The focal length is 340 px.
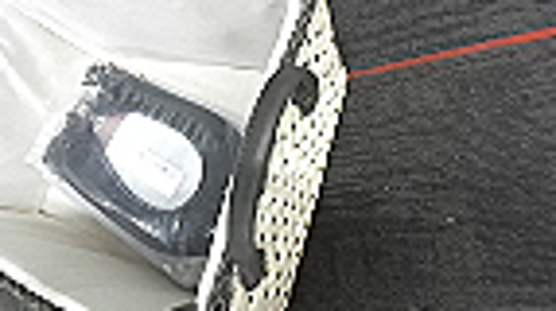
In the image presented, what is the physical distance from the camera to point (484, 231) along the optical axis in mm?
310

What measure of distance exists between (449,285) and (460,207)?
0.069 m

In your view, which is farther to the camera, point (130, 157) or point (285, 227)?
point (130, 157)

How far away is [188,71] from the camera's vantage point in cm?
42.2

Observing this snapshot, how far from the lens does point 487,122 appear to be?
329 mm

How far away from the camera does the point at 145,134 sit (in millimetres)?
371

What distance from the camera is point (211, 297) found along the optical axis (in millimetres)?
194

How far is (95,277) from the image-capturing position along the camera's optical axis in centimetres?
28.0

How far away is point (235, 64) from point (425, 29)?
0.204 metres

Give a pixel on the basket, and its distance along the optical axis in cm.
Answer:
(293, 207), 29.5 cm

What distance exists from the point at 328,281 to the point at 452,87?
226 mm

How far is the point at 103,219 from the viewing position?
366mm

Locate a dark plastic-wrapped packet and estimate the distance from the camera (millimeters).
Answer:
(138, 169), 358 millimeters

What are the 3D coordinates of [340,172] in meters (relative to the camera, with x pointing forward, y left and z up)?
(0.360, -0.064, -0.018)

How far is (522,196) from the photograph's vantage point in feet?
1.007

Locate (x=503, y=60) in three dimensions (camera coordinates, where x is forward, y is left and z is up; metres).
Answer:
(0.337, -0.211, 0.090)

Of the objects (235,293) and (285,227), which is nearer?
(235,293)
